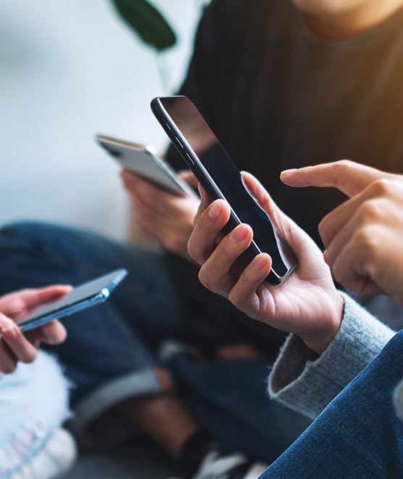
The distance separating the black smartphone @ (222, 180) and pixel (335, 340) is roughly 13 centimetres.
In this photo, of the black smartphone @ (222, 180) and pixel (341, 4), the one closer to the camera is the black smartphone @ (222, 180).
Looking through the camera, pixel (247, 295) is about 43 centimetres away.
